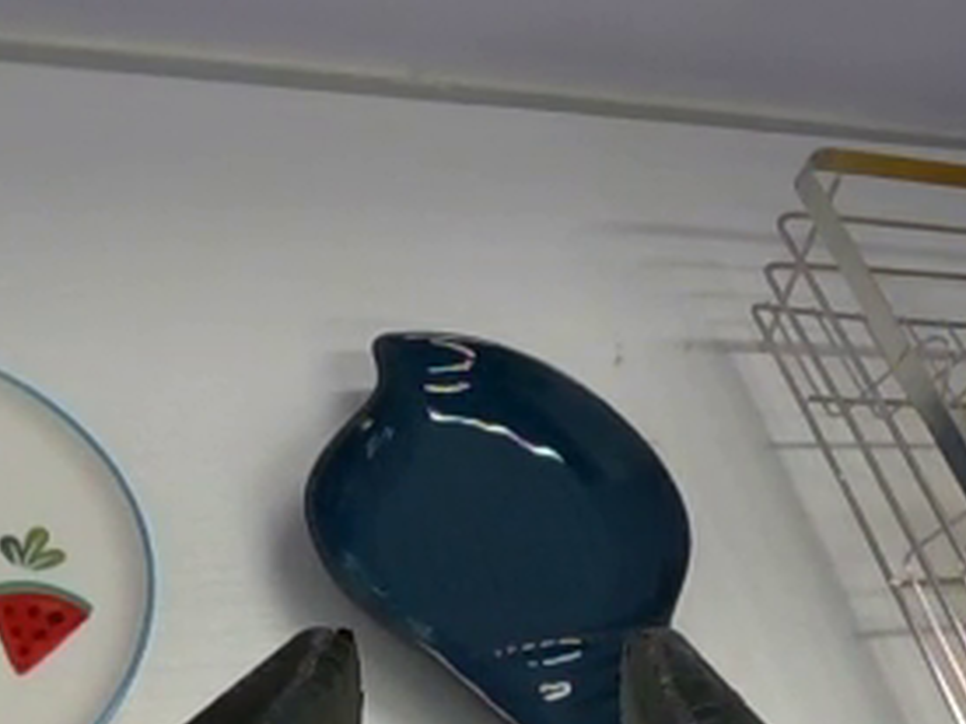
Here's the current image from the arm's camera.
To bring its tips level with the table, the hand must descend 29 cm.
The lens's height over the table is 41 cm.
